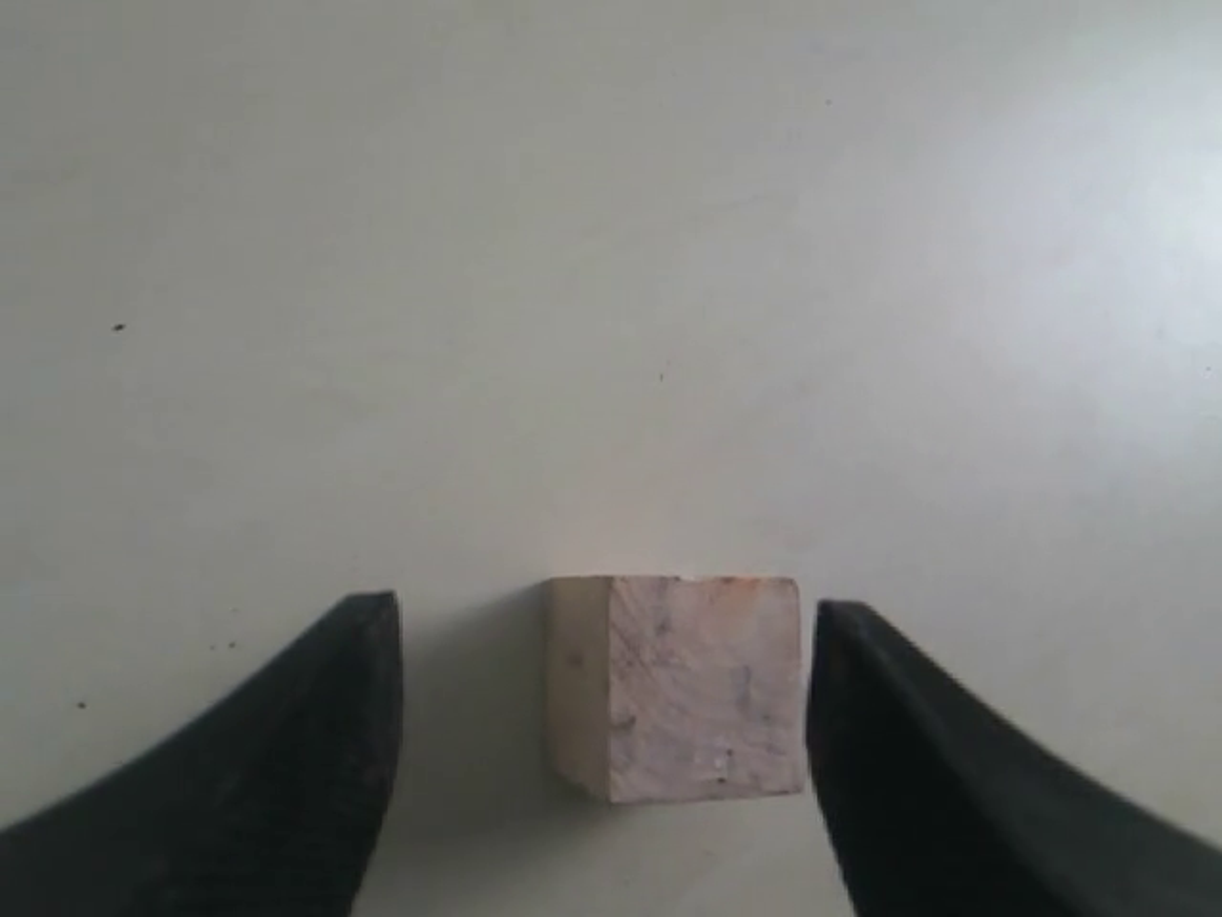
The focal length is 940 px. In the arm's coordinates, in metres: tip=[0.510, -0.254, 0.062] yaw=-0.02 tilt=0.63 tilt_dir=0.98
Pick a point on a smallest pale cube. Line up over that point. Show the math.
Smallest pale cube: pixel (676, 705)
Spot straight below the gripper: (466, 627)
Error right in the image ≈ 0.028 m
Error up in the image ≈ -0.011 m
Image right, in the arm's axes = (cos(yaw), sin(yaw)) = (cos(-0.02), sin(-0.02)) = (1.000, -0.020)
Image up, in the arm's axes = (-sin(yaw), cos(yaw)) = (0.020, 1.000)
Move = error right * image right + error up * image up = 0.028 * (1.000, -0.020) + (-0.011) * (0.020, 1.000) = (0.028, -0.012) m
New position = tip + move = (0.510, -0.254) + (0.028, -0.012) = (0.538, -0.266) m
Length of the move = sqrt(0.028^2 + (-0.012)^2) = 0.030 m
Lined up before the move (within 0.02 m)? 0.030 >= 0.02, so no
